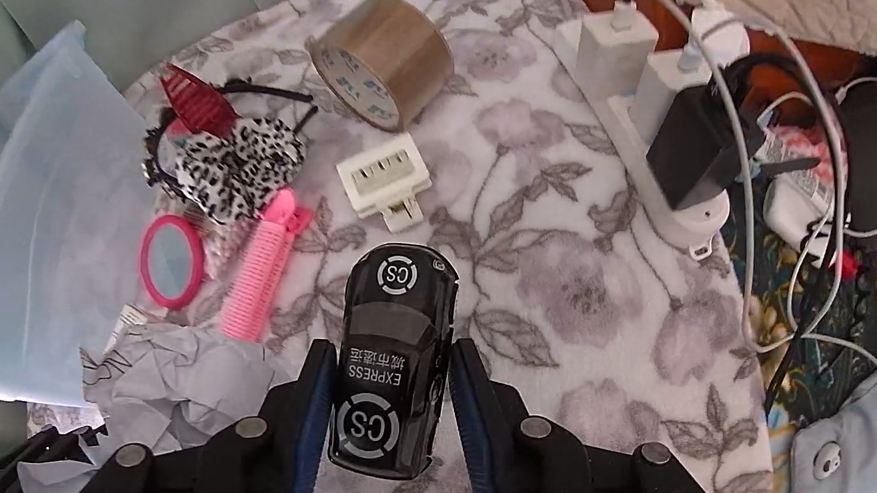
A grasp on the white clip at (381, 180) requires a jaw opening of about 5 cm.
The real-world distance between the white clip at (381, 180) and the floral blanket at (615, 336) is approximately 16 cm.
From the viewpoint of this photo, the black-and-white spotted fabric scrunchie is 24 cm away.
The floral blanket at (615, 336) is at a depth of 19 cm.
